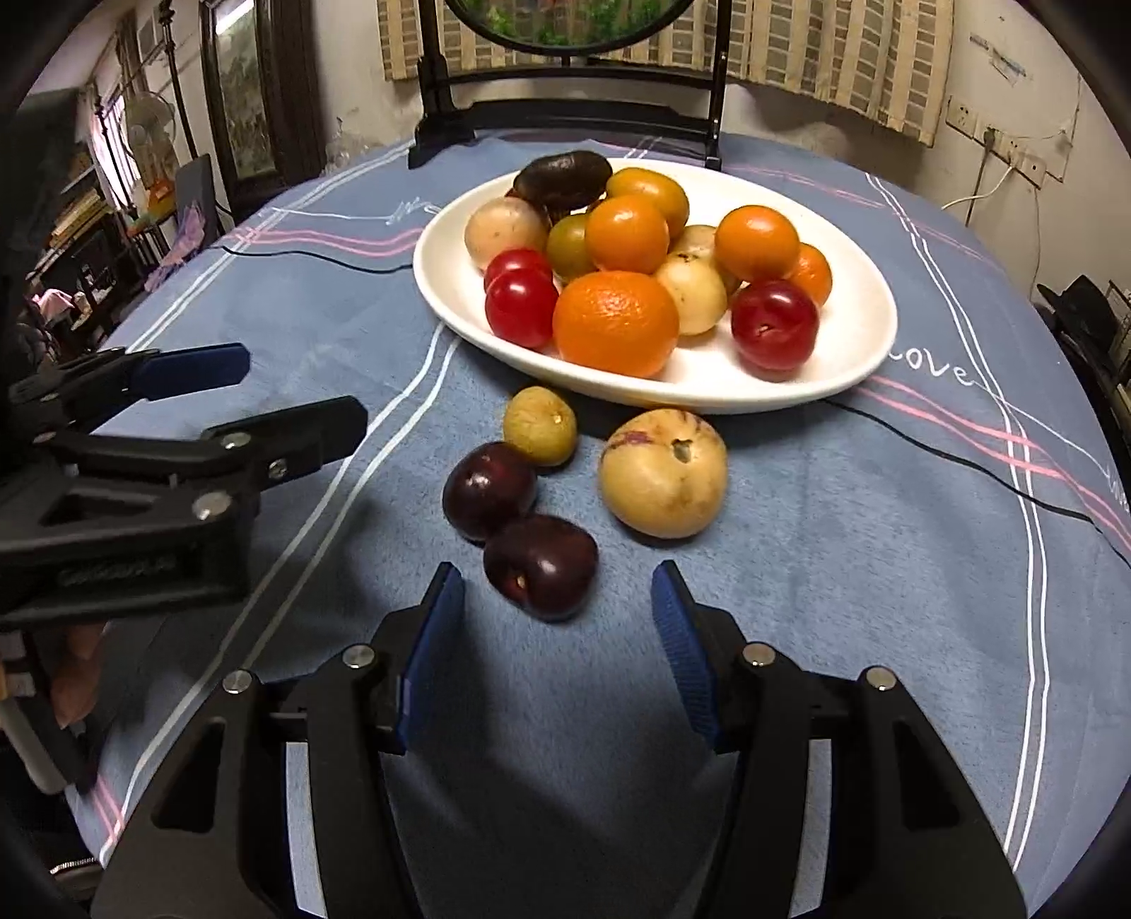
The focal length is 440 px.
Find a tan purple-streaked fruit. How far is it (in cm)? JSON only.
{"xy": [663, 472], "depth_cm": 11.8}
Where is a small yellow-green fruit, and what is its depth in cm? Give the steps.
Pixel: (539, 426)
Endpoints: (508, 400), (574, 452)
Span in pixels = √((574 - 508)² + (452 - 400)²) = 84 px
Physical span ≈ 2.8 cm
Distance = focal length × physical span / span in pixels = 440 × 2.8 / 84 = 14.7 cm
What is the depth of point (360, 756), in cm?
4.9
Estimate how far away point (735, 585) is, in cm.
12.3
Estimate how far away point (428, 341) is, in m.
0.19
